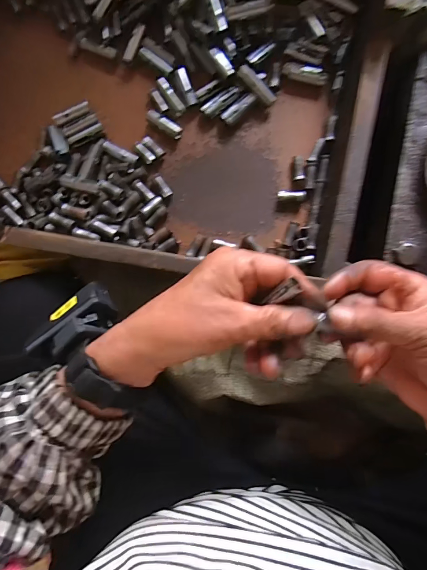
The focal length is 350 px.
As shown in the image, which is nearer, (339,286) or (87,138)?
(339,286)

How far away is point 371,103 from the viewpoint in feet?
1.006

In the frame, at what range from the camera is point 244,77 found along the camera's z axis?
342mm

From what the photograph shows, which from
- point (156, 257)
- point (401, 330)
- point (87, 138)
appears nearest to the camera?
point (401, 330)

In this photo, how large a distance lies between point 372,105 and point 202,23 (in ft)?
0.560

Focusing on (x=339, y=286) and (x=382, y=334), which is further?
(x=339, y=286)

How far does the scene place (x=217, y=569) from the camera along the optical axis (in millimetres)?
239

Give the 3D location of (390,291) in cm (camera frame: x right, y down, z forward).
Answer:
(12.8, 0.5, 25.7)

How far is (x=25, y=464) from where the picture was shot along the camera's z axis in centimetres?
23.1

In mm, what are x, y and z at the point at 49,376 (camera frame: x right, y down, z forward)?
(-117, 66, 250)

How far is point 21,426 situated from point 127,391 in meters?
0.073

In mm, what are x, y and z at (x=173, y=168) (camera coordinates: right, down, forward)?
(-41, -117, 363)

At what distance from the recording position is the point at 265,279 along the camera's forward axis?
0.235 metres

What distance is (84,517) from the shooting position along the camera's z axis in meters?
0.296

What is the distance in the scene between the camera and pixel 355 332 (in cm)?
23.0

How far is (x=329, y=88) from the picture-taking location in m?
0.360

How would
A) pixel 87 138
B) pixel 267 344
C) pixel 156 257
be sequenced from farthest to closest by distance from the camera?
pixel 87 138 > pixel 156 257 > pixel 267 344

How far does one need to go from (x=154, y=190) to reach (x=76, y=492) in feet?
0.904

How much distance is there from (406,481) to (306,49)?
490mm

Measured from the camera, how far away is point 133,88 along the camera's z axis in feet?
1.196

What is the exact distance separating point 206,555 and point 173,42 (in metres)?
0.444

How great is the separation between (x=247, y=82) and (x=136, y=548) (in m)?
0.408

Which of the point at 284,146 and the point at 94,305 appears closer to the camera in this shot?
the point at 94,305
